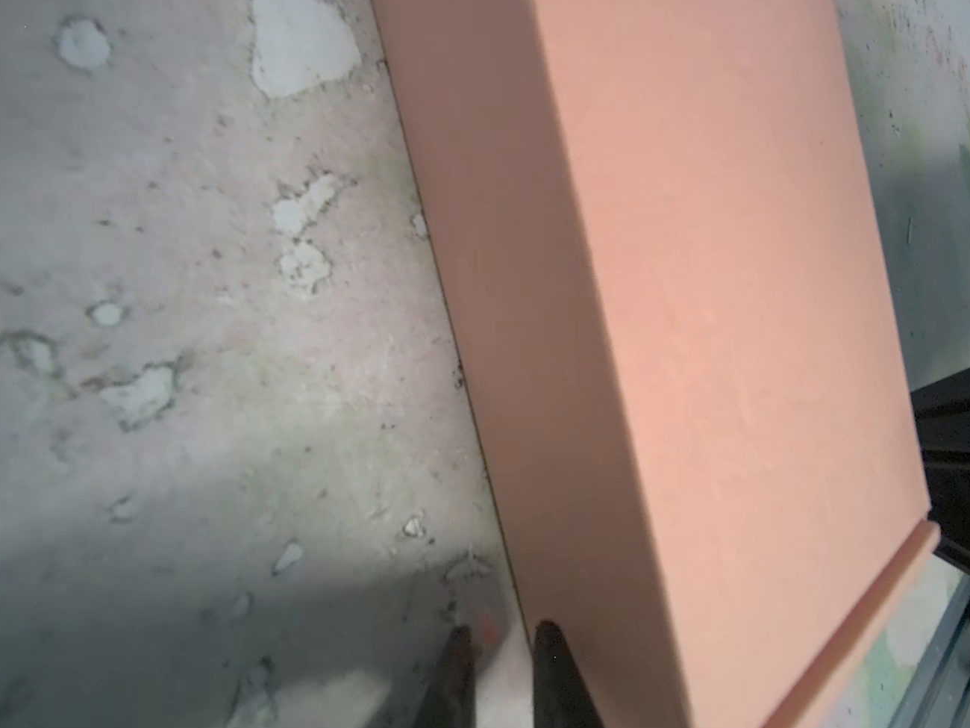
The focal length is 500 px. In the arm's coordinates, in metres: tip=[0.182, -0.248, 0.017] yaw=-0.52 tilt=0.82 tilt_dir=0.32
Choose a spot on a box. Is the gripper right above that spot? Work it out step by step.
Box: pixel (606, 18)
Going straight down, the gripper lands at: (471, 633)
Gap right in the picture ≈ 0.002 m
Gap up in the picture ≈ 0.100 m
Picture right, in the arm's axes = (cos(yaw), sin(yaw)) = (cos(-0.52), sin(-0.52)) = (0.868, -0.497)
Picture up, in the arm's axes = (-sin(yaw), cos(yaw)) = (0.497, 0.868)
Move = gap right * picture right + gap up * picture up = 0.002 * (0.868, -0.497) + 0.100 * (0.497, 0.868) = (0.051, 0.086) m
Target = tip + move = (0.182, -0.248) + (0.051, 0.086) = (0.233, -0.162) m
Distance to move = sqrt(0.051^2 + 0.086^2) = 0.100 m
Lined up (within 0.02 m)? 0.100 >= 0.02, so no
